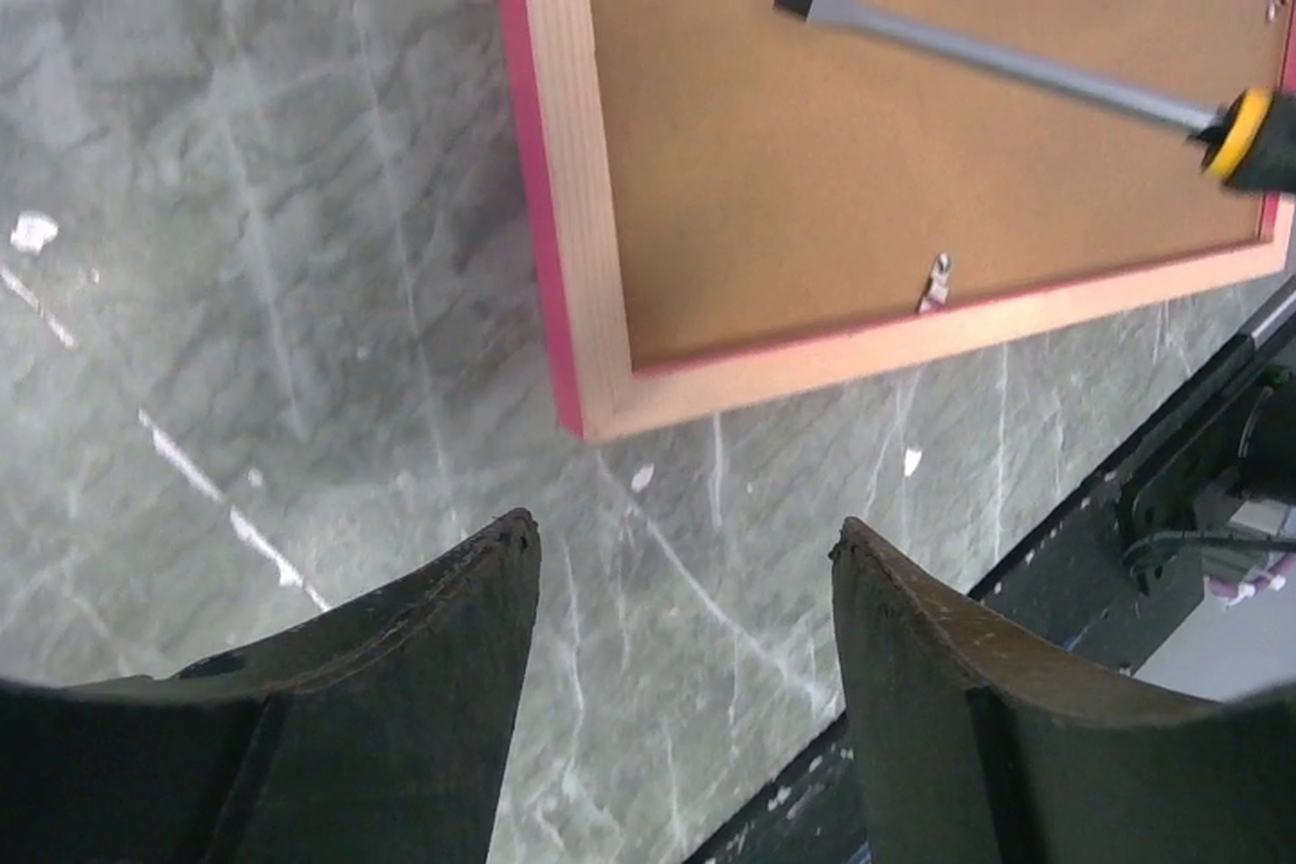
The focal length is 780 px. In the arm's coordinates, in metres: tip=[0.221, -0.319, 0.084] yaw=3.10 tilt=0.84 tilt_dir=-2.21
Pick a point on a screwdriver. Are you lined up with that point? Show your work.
Screwdriver: at (1278, 148)
Where the gripper would land, going straight down: (554, 450)
Gap right in the image ≈ 0.098 m
Gap up in the image ≈ 0.072 m
Image right, in the arm's axes = (cos(yaw), sin(yaw)) = (cos(3.10), sin(3.10)) = (-0.999, 0.042)
Image up, in the arm's axes = (-sin(yaw), cos(yaw)) = (-0.042, -0.999)
Move = gap right × image right + gap up × image up = 0.098 × (-0.999, 0.042) + 0.072 × (-0.042, -0.999) = (-0.101, -0.068) m
Target = tip + move = (0.221, -0.319) + (-0.101, -0.068) = (0.120, -0.387) m
Distance to move = √((-0.101)² + (-0.068)²) = 0.122 m
Lined up (within 0.02 m)? 0.122 ≥ 0.02, so no
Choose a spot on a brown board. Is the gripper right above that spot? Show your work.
Brown board: at (828, 157)
Where the gripper would land, going straight down: (554, 450)
Gap right in the image ≈ 0.078 m
Gap up in the image ≈ 0.078 m
Image right, in the arm's axes = (cos(yaw), sin(yaw)) = (cos(3.10), sin(3.10)) = (-0.999, 0.042)
Image up, in the arm's axes = (-sin(yaw), cos(yaw)) = (-0.042, -0.999)
Move = gap right × image right + gap up × image up = 0.078 × (-0.999, 0.042) + 0.078 × (-0.042, -0.999) = (-0.081, -0.075) m
Target = tip + move = (0.221, -0.319) + (-0.081, -0.075) = (0.140, -0.394) m
Distance to move = √((-0.081)² + (-0.075)²) = 0.110 m
Lined up (within 0.02 m)? 0.110 ≥ 0.02, so no
